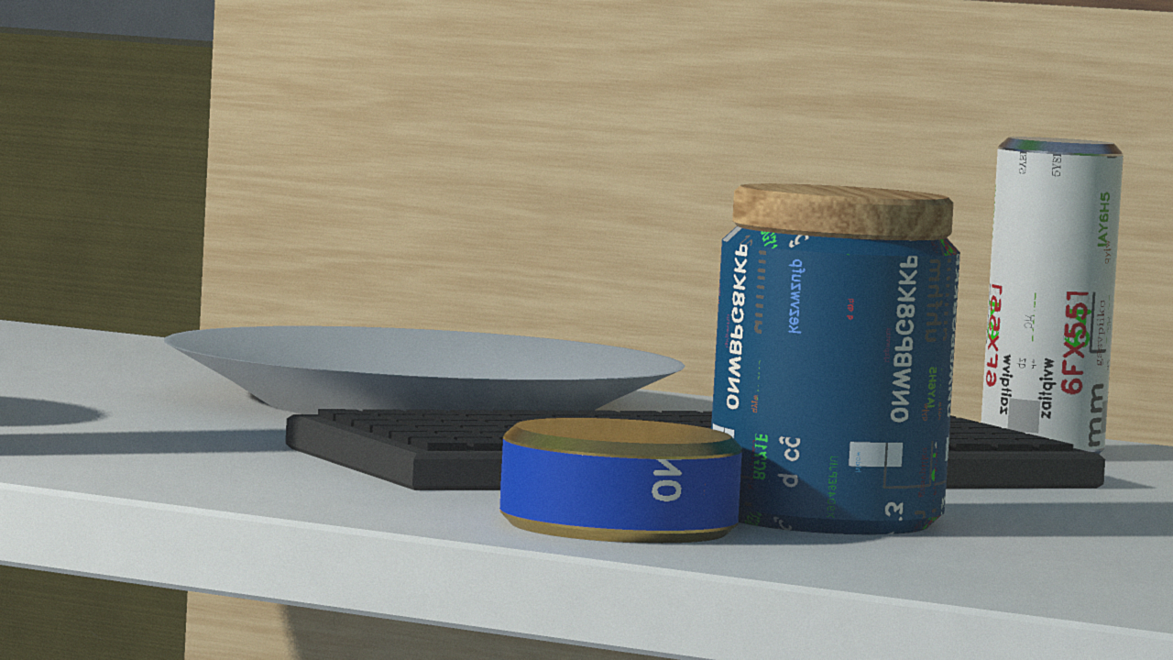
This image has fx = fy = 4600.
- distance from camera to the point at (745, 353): 166 cm
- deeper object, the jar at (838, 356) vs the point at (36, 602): the point at (36, 602)
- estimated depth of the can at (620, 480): 159 cm
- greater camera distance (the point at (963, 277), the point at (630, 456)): the point at (963, 277)
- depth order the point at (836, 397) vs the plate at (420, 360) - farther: the plate at (420, 360)
